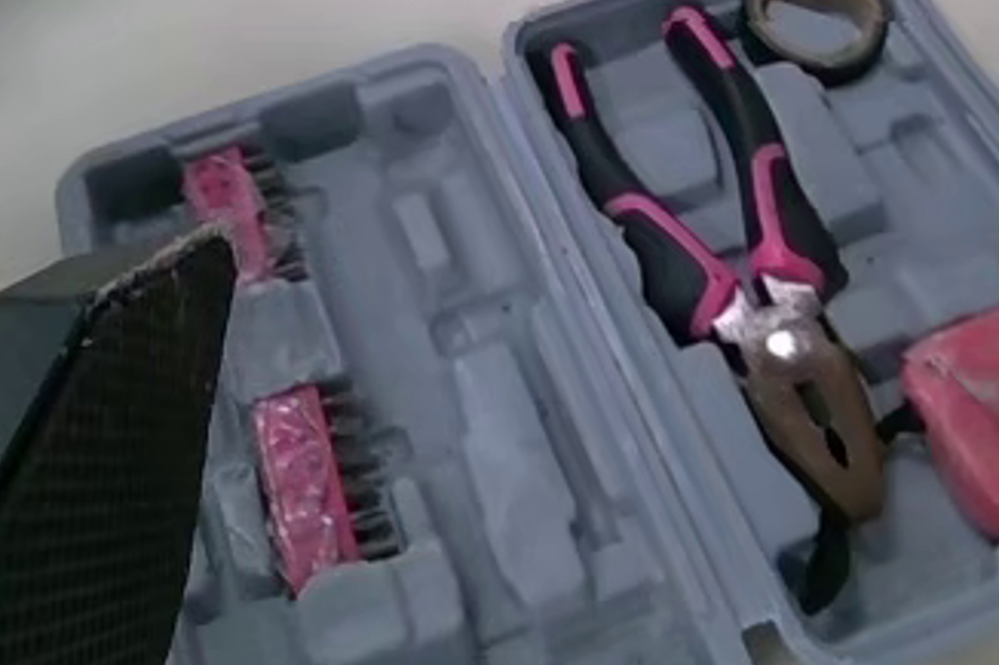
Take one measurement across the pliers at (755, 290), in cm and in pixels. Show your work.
Physical span: about 4.7 cm
Endpoints: (675, 333), (838, 248)
Apparent span = sqrt((838 - 675)^2 + (333 - 248)^2) = 184 px
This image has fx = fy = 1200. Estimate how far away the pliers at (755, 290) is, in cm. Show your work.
Depth = focal length * physical span / apparent span = 1200 * 4.7 / 184 = 30.7 cm
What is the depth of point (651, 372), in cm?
28.7
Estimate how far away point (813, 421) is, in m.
0.28
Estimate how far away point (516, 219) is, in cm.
31.5
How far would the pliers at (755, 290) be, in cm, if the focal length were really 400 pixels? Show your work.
Depth = focal length * physical span / apparent span = 400 * 4.7 / 184 = 10.2 cm
